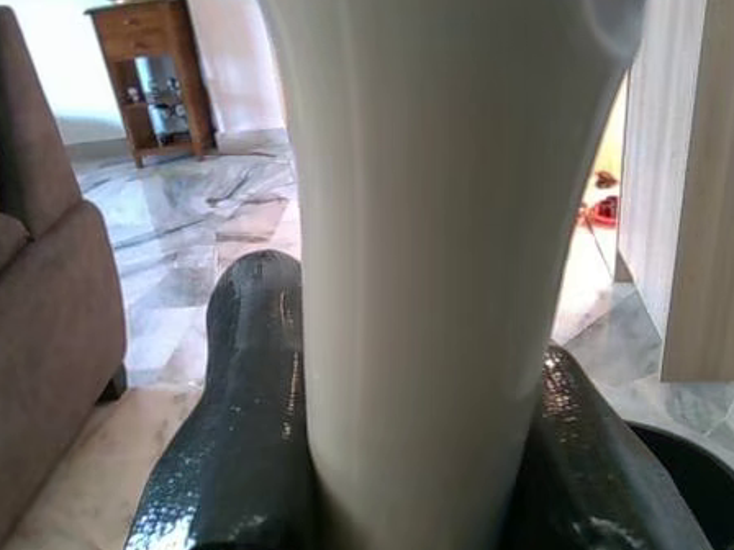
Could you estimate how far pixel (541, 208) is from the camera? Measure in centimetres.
That's 6 cm.

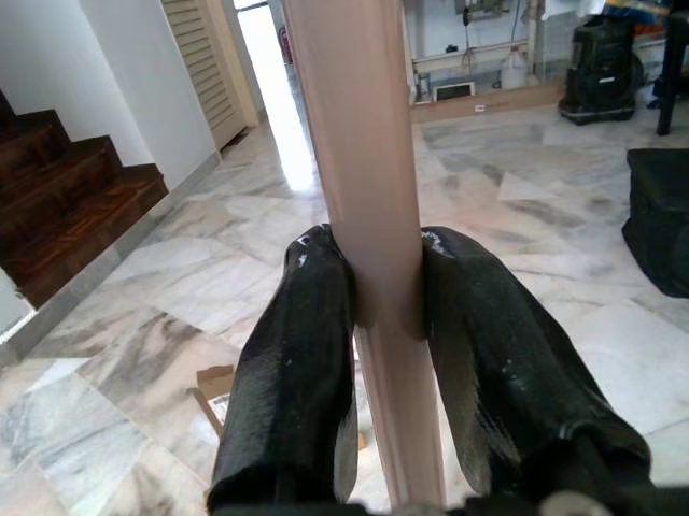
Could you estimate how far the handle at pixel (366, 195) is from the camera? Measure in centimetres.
That's 8 cm.

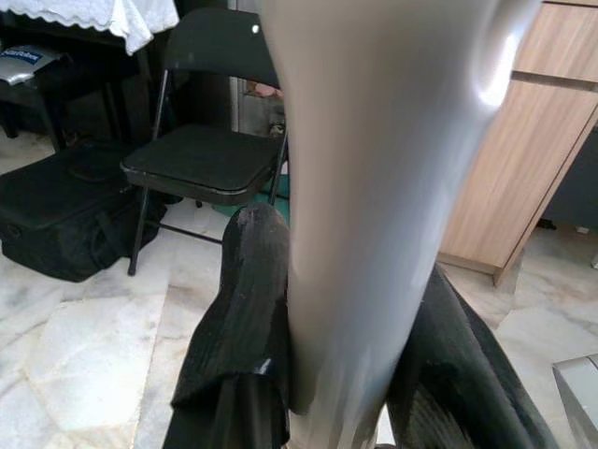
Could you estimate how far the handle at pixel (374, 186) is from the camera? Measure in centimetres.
That's 6 cm.

